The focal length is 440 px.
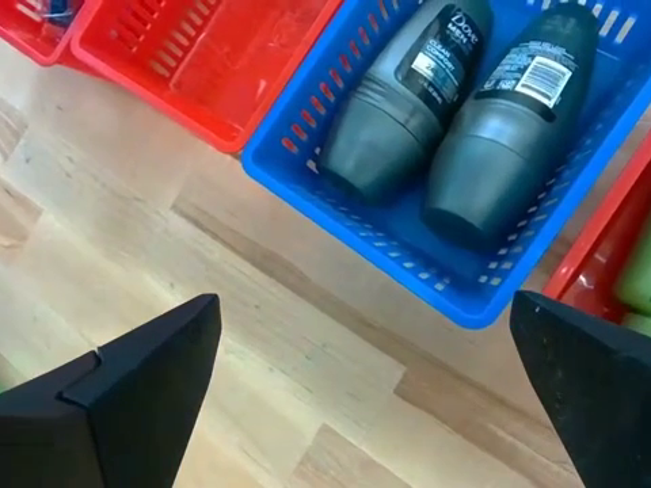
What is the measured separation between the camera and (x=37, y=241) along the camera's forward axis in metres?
0.274

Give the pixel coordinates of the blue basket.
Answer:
[472,293]

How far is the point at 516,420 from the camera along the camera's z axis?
186 millimetres

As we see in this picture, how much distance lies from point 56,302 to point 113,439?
0.782ft

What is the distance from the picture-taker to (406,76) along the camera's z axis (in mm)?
178

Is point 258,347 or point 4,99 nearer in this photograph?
point 258,347

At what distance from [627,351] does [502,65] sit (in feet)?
0.469

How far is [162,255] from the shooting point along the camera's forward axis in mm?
248

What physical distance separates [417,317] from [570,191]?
0.293 feet

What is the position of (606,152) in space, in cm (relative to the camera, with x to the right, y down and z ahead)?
(9.1, -3.0, 14.0)

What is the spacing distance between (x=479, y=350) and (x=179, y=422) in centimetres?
14.7

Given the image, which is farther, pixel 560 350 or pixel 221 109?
pixel 221 109

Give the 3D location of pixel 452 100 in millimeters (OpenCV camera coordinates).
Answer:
(54, -61, 186)

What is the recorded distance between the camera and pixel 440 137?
185mm

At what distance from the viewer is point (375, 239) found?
17.6cm

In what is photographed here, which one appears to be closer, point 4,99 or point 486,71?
point 486,71

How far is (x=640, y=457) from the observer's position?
68 millimetres

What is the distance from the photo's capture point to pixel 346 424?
206 millimetres
